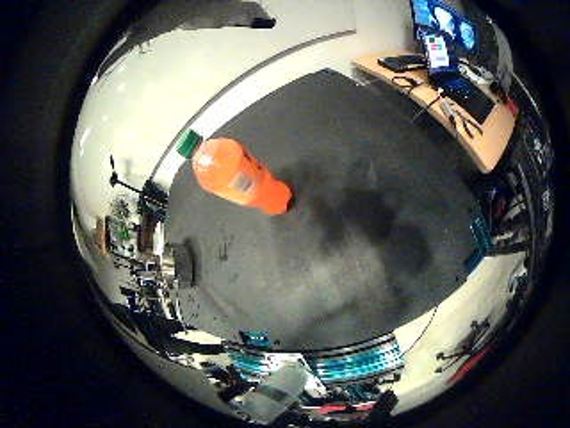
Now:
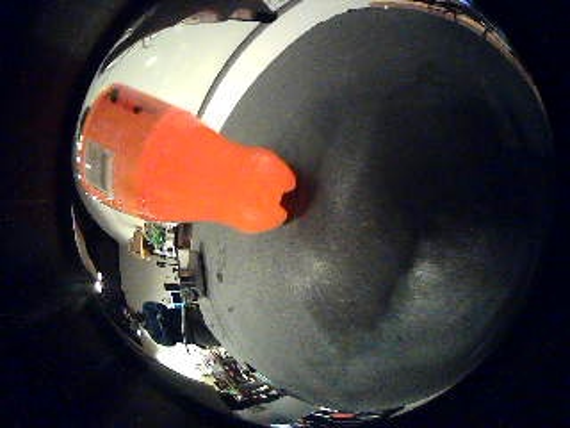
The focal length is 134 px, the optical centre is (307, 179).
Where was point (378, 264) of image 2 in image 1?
[321, 222]
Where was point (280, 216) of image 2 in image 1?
[286, 208]
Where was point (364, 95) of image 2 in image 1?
[321, 163]
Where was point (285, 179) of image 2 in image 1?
[289, 194]
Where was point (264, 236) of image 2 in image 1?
[270, 220]
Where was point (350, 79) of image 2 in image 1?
[317, 151]
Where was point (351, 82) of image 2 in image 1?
[318, 154]
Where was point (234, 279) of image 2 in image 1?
[243, 251]
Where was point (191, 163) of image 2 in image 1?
[271, 186]
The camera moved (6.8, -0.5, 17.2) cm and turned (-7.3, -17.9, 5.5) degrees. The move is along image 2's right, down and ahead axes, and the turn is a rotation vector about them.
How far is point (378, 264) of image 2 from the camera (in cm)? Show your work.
Match in image 1: (321, 222)
Lens distortion: too large to triangulate
Depth ≈ 6.4 cm
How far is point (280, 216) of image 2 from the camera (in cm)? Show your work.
Match in image 1: (286, 208)
Lens distortion: small
Corrected for the turn = (286, 208) rotated by (7.3, 17.9, -5.5) degrees = (330, 190)
Shift in x = 330 − 280 = 50 px
Pixels from centre = 330 − 307 = 23 px
Depth = (focal length × move right − pixels from centre × move ahead) ÷ shift = (134 × 6.8 − 23 × 17.2) ÷ 50 = (911.2 − 395.6) ÷ 50 = 515.6 ÷ 50 = 10.3 cm
